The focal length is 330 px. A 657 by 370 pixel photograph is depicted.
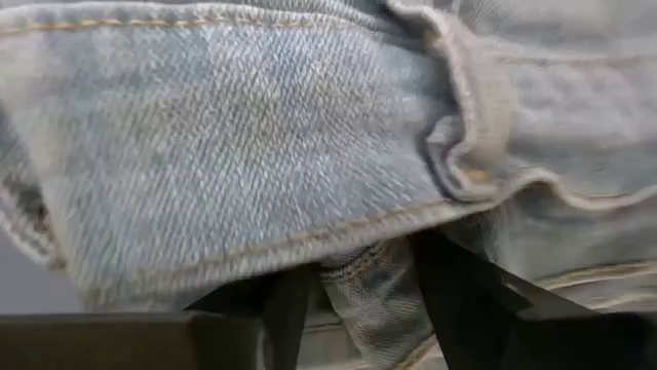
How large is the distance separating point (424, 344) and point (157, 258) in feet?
0.28

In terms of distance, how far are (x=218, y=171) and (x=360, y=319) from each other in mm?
66

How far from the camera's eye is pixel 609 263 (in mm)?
115

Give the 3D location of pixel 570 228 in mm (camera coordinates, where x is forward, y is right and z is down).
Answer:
(107, 77, 13)

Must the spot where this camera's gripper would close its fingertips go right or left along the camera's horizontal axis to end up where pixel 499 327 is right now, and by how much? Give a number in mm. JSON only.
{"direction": "right", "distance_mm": 21}

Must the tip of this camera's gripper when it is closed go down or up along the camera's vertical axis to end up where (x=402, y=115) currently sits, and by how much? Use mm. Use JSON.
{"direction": "up", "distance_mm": 37}

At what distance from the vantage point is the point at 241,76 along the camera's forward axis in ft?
0.23

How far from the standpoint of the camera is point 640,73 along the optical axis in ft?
0.35

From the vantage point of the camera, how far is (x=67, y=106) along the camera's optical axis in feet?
0.21

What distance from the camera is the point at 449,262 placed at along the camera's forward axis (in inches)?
3.21

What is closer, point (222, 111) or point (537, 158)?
point (222, 111)

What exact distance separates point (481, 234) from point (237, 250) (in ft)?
0.24

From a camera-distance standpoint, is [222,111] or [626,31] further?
[626,31]

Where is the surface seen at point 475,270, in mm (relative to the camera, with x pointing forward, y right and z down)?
(74, 33, 19)

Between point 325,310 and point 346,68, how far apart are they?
0.07 meters

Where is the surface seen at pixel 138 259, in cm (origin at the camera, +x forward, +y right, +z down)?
(6.3, -3.7, 1.4)

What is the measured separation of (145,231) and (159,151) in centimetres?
1.6

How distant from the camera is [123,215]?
64 mm

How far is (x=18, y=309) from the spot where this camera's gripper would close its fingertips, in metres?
0.12

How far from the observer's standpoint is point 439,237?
3.75 inches

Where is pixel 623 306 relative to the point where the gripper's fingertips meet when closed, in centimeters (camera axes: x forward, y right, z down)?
(0.7, 9.3, 2.3)

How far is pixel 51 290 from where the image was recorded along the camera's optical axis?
0.363 ft

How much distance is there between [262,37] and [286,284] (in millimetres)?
55

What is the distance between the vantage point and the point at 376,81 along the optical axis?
0.261ft
